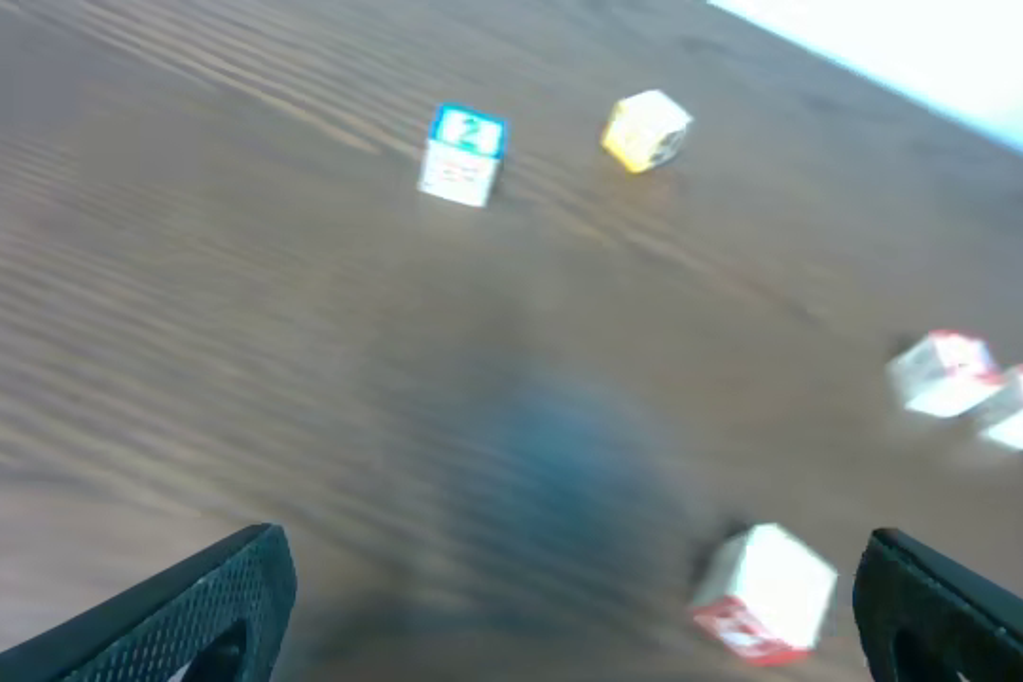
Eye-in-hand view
How far is the cube at x=650, y=122 away from the block at x=465, y=144 (cm)? Number only. 11.5
width of the block at x=465, y=144 (cm)? Number only. 3.2
Order the cube at x=650, y=122 and the block at x=465, y=144 by distance to the camera: which is closest? block
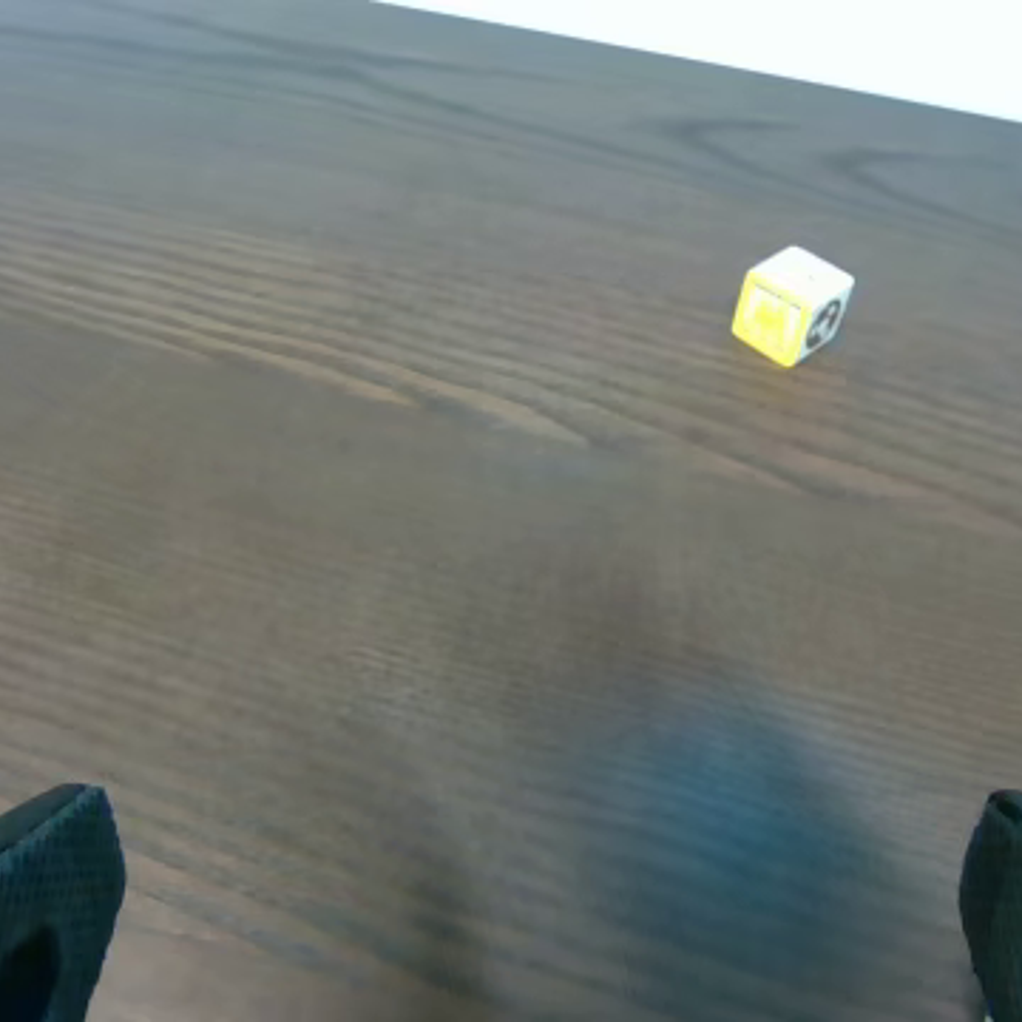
width of the cube at x=796, y=288 (cm)? Number only. 4.1
